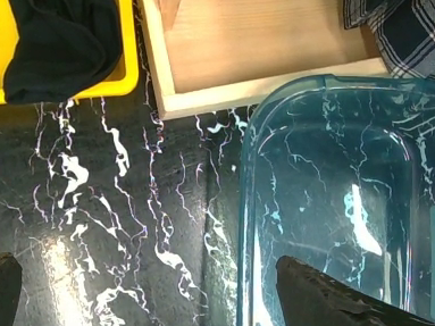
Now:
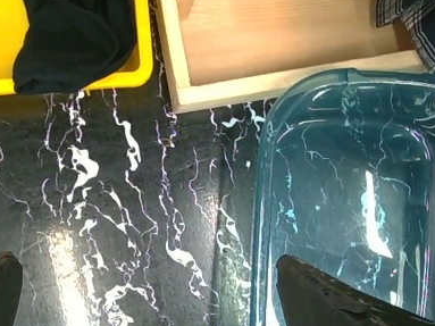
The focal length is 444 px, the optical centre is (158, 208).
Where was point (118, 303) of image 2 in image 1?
[110, 306]
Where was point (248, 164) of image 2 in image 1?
[233, 168]
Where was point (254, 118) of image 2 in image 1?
[239, 124]
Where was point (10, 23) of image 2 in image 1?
[1, 35]
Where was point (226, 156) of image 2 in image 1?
[212, 160]
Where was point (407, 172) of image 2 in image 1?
[387, 173]
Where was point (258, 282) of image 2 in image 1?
[244, 282]
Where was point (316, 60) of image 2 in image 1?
[294, 67]
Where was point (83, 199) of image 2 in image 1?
[74, 204]
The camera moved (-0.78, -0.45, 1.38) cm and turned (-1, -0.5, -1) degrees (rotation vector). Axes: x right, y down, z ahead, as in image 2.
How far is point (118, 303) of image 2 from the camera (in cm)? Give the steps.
Match in image 1: (110, 306)
Lens distortion: small
With the camera's turn undone = (110, 306) rotated by (1, 0.5, 1) degrees = (112, 297)
Shift in x = 112 − 118 = -6 px, too small to triangulate
Estimated depth ≈ 46.9 cm
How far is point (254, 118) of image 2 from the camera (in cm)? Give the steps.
Match in image 1: (239, 124)
Lens distortion: small
With the camera's turn undone = (239, 124) rotated by (1, 0.5, 1) degrees = (245, 117)
Shift in x = 245 − 254 = -9 px, too small to triangulate
Estimated depth ≈ 47.3 cm
